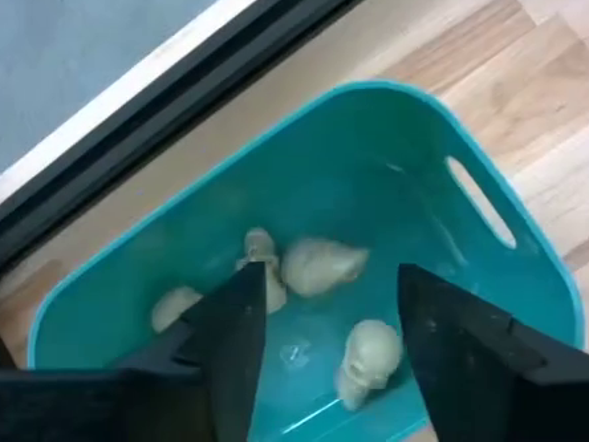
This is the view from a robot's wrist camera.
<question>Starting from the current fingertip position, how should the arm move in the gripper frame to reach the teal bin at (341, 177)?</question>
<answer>right by 0.9 centimetres, up by 0.7 centimetres and forward by 7.2 centimetres</answer>
